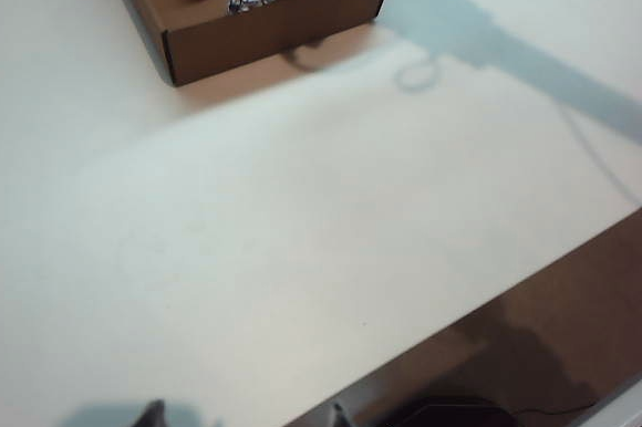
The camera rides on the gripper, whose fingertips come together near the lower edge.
Expressed in the hand's own frame, the displacement to the box at <203, 42> is 0.068 meters to the left, 0.011 meters up and 0.349 meters forward.
